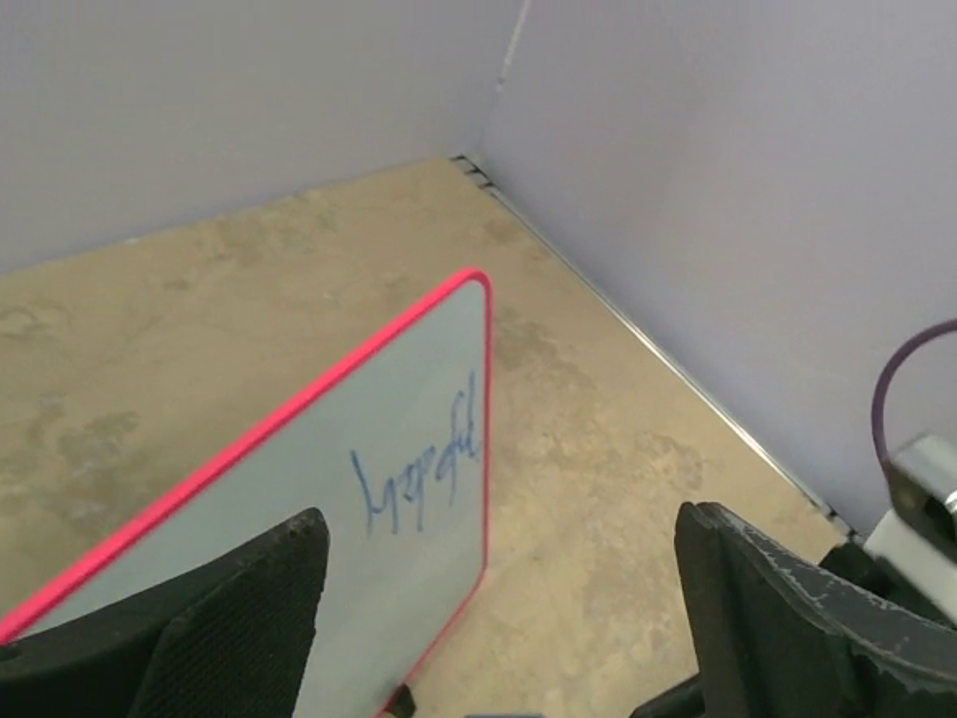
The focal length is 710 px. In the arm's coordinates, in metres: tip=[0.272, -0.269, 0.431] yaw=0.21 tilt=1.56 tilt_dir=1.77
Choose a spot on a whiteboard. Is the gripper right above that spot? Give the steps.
Whiteboard: at (370, 448)
Going straight down, the gripper lands: below the image
Gap right in the image ≈ -0.026 m
Gap up in the image ≈ 0.125 m
Image right, in the arm's axes = (cos(yaw), sin(yaw)) = (cos(0.21), sin(0.21)) = (0.978, 0.208)
Image up, in the arm's axes = (-sin(yaw), cos(yaw)) = (-0.208, 0.978)
Move = gap right × image right + gap up × image up = -0.026 × (0.978, 0.208) + 0.125 × (-0.208, 0.978) = (-0.051, 0.117) m
Goal = tip + move = (0.272, -0.269) + (-0.051, 0.117) = (0.221, -0.152) m
Length of the move = √((-0.051)² + 0.117²) = 0.128 m
Lined up (within 0.02 m)? 0.128 ≥ 0.02, so no
